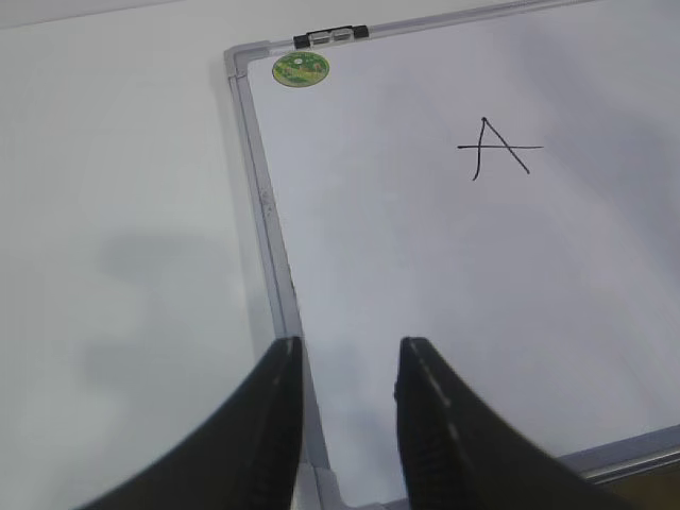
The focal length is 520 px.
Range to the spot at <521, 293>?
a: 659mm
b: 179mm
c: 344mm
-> c
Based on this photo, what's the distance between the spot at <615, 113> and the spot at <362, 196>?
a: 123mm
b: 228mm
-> b
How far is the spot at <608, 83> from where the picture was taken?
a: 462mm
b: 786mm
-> a
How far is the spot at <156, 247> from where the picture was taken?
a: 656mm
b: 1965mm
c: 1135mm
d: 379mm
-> d
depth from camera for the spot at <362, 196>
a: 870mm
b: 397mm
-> b
